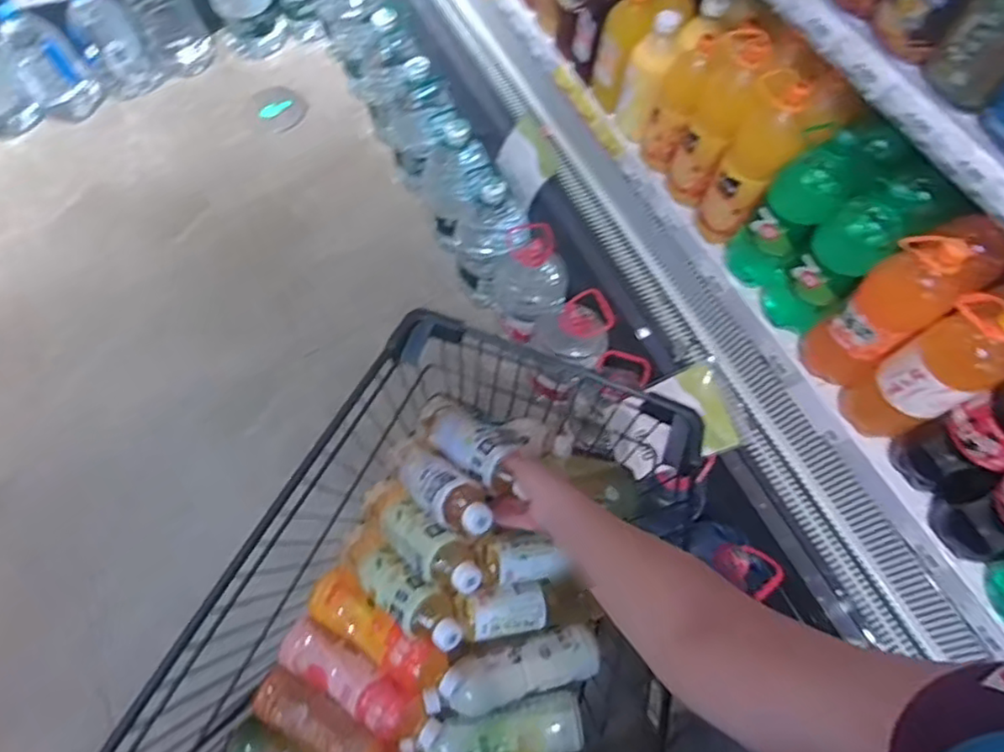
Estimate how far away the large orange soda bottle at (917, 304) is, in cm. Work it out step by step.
Opposite edges: (802, 364), (999, 226)
Physical span ≈ 35.6 cm
Span in the image = sqrt((999 - 802)^2 + (364 - 226)^2) = 241 px
Focal length ≈ 650 px
Depth = focal length * physical span / span in the image = 650 * 35.6 / 241 = 96.0 cm
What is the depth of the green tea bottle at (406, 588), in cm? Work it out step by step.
Opposite edges: (347, 543), (460, 645)
Physical span ≈ 18.5 cm
Span in the image = sqrt((460 - 347)^2 + (645 - 543)^2) = 152 px
Depth = focal length * physical span / span in the image = 650 * 18.5 / 152 = 79.1 cm
